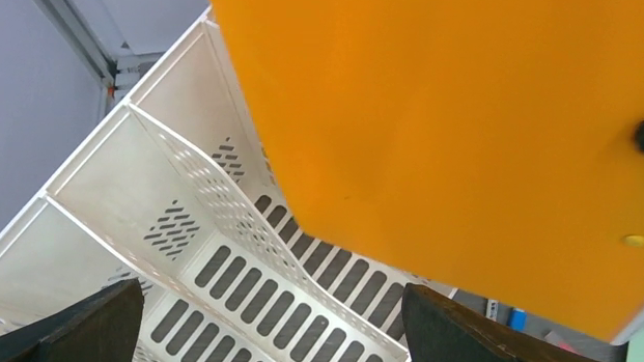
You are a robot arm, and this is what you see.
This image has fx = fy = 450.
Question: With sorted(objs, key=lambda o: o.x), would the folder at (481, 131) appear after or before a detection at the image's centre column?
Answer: After

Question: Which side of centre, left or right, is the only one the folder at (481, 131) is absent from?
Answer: Left

